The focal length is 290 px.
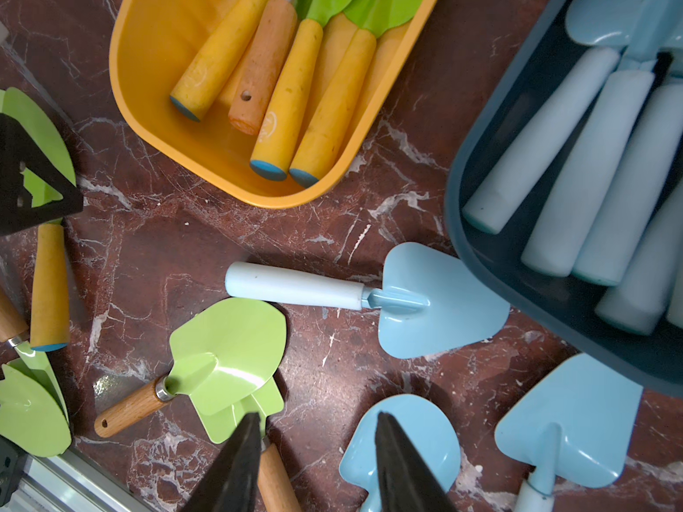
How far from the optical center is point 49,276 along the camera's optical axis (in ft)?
0.79

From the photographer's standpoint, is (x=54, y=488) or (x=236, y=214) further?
(x=54, y=488)

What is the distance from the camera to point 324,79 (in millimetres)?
213

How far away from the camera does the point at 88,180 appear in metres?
0.25

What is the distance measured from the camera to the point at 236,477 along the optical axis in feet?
0.22

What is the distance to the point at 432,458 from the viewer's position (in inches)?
8.41

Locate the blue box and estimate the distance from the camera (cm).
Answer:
[488, 247], 20.8 cm

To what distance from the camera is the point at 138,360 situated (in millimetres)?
254

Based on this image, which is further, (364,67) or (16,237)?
(16,237)

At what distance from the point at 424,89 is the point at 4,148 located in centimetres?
26.7

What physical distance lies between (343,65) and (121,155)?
20.4cm

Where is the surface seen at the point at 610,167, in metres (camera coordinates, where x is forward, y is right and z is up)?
(0.173, 0.144, 0.045)

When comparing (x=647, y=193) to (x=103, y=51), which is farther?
(x=103, y=51)

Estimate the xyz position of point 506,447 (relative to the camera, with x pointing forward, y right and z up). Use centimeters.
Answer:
(21.4, 11.2, -12.3)

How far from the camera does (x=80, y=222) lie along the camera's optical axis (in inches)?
9.98

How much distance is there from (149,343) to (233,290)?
0.11m

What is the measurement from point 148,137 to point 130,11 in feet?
0.24

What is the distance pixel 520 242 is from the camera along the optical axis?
20.7 cm
